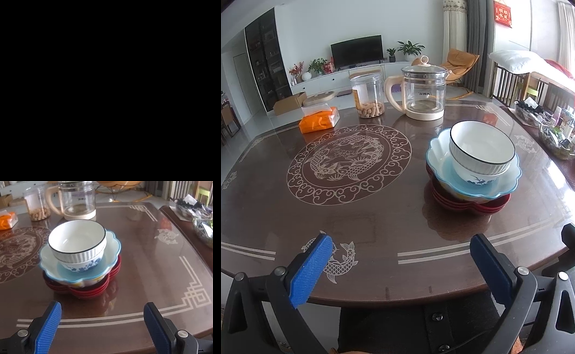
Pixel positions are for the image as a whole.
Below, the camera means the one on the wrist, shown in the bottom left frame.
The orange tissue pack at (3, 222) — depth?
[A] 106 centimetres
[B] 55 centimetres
B
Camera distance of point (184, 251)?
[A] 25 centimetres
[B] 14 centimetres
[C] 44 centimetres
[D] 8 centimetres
C
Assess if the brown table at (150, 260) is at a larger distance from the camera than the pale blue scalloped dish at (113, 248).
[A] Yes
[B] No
A
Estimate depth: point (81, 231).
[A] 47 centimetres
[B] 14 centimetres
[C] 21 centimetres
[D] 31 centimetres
D
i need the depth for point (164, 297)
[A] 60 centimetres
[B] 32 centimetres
B
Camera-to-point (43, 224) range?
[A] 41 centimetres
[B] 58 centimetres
B
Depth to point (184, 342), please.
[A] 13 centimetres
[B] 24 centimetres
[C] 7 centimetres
C
